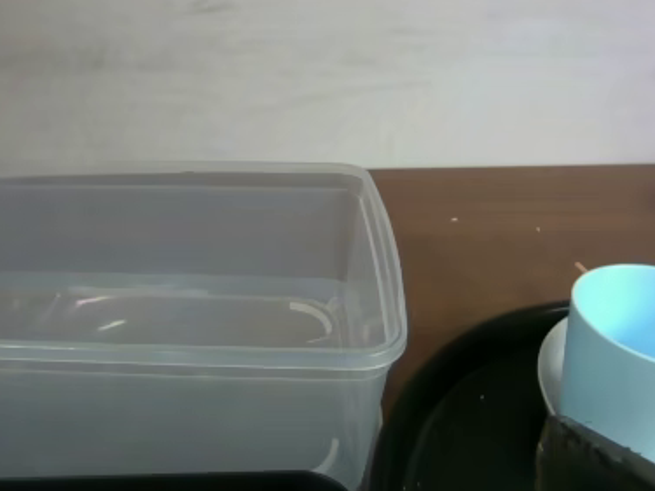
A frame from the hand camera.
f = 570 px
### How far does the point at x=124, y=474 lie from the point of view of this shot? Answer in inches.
9.6 in

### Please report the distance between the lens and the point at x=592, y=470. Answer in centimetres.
8.4 cm

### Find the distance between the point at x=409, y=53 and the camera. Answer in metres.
0.579 m

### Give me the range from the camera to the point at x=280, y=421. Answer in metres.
0.228 m

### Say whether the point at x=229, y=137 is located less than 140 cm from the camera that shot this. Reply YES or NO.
YES

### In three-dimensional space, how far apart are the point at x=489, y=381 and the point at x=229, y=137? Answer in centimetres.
37.4 cm

